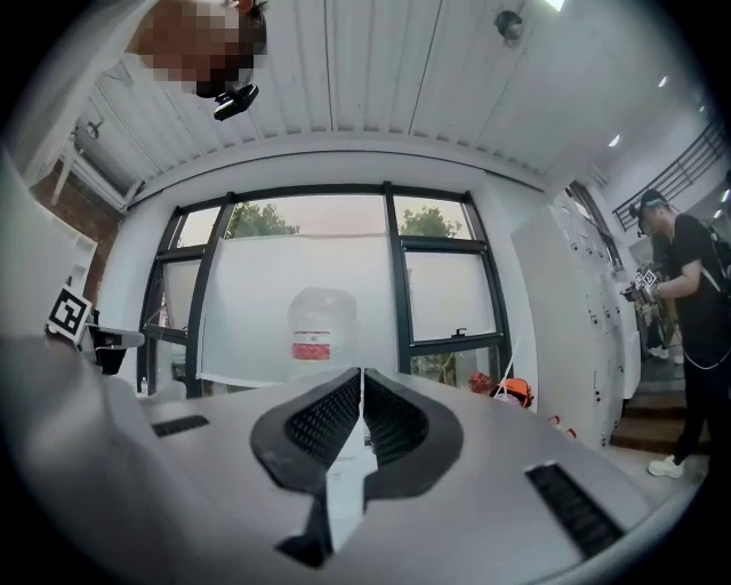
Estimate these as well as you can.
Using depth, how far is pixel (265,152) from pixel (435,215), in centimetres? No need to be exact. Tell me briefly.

Pixel (435,215) lies at a distance from pixel (265,152) of about 174 cm.

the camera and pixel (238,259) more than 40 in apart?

Yes

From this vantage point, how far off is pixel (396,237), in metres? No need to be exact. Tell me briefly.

From the viewpoint of this photo, pixel (396,237) is 1.37 m away.

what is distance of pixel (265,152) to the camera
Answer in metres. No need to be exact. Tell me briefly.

The camera sees pixel (265,152) at a depth of 1.20 m.

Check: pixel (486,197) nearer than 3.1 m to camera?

Yes

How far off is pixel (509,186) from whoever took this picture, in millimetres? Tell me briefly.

Seen from the camera, pixel (509,186) lies at a depth of 1383 mm.

